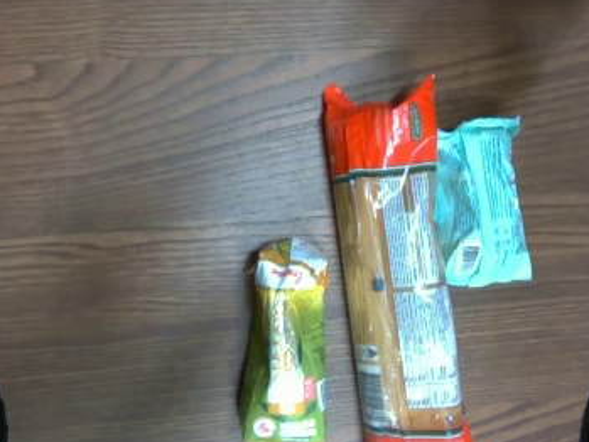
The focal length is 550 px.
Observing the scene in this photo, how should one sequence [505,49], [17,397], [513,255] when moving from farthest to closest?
[505,49], [513,255], [17,397]

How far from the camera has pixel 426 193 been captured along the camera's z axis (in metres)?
0.371

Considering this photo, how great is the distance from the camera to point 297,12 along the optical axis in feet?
1.359

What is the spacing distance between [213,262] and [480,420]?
0.790ft

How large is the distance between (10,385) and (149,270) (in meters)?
0.123

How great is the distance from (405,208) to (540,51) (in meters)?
0.196

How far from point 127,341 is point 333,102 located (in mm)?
230

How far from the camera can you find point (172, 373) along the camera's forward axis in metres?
0.393

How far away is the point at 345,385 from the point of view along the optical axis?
412 millimetres

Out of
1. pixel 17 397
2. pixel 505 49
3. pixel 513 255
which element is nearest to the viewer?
pixel 17 397

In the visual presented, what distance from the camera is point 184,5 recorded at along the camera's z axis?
40.1cm

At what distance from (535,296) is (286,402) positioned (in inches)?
8.68

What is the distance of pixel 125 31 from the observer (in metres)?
0.394

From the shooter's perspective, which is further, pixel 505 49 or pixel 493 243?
pixel 505 49

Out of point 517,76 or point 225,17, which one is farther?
point 517,76

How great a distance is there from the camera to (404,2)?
0.428 meters

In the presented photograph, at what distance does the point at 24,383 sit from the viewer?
1.238ft

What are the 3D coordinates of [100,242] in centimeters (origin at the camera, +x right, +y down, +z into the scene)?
(-13.8, 1.5, 38.7)

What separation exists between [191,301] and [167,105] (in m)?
0.143

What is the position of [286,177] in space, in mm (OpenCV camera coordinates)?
(-6, -32, 409)

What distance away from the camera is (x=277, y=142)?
0.409m

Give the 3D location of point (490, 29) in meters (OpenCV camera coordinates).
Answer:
(0.156, -0.153, 0.438)

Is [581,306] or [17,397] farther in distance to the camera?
[581,306]
